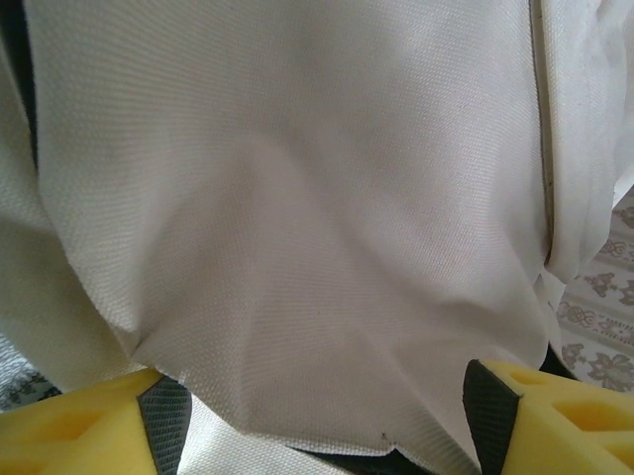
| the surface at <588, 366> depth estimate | 65 cm |
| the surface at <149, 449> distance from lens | 7 cm |
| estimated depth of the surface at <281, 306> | 11 cm |
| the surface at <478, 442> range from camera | 9 cm |
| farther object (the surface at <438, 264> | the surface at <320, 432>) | The surface at <438, 264> |
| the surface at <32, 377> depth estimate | 10 cm |
